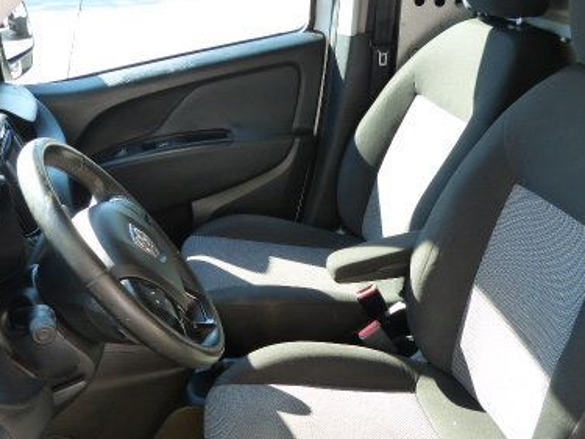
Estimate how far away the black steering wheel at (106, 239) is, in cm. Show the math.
Opposite edges: (28, 142), (210, 366)
True span ≈ 39.4 cm
Span in the image = √((210 − 28)² + (366 − 142)²) = 289 px
Focal length ≈ 720 px
Distance from the camera = focal length × true span / span in the image = 720 × 39.4 / 289 = 98.2 cm
